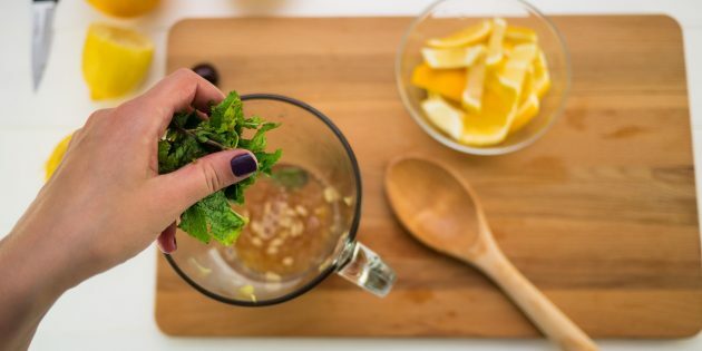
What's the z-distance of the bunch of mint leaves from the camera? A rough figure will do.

44 centimeters

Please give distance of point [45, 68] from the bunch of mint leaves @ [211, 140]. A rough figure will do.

27 centimeters

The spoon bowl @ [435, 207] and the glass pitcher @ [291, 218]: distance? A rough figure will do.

11 centimeters

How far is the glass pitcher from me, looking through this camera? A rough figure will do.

57 centimeters

